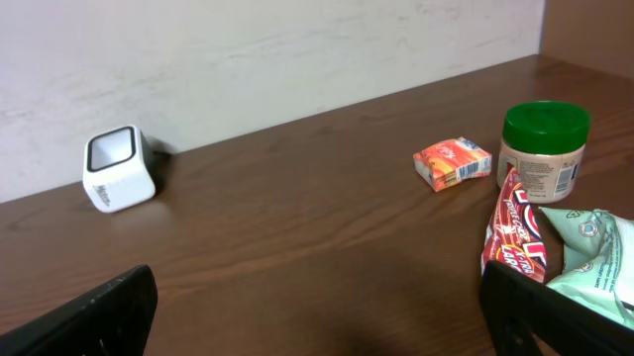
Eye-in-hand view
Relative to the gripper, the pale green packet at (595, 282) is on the right.
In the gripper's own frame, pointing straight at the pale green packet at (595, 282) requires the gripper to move down.
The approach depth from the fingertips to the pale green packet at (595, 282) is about 9.1 cm.
